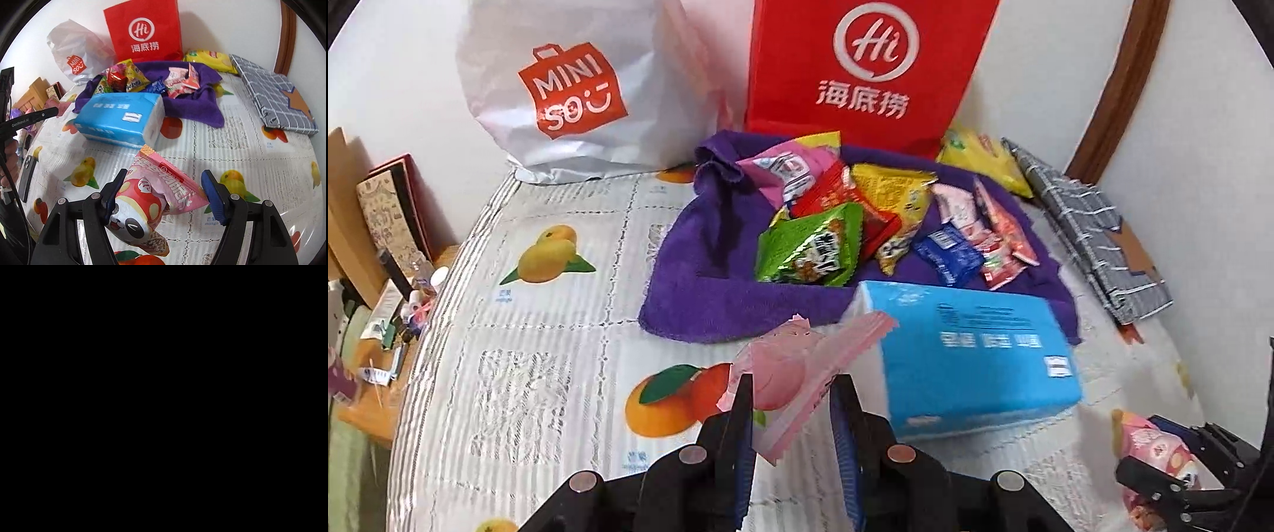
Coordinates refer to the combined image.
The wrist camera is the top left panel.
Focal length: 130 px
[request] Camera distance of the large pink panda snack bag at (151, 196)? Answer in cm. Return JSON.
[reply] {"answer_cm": 7.2}
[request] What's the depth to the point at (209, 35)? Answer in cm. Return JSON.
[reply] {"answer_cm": 33.5}
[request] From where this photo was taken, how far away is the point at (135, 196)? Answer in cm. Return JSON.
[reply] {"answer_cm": 6.8}
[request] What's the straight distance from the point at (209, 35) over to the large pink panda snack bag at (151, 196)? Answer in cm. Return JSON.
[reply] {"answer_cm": 53.3}
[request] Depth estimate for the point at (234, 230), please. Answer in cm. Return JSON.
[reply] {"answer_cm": 4.3}
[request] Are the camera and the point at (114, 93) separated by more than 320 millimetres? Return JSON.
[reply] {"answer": false}
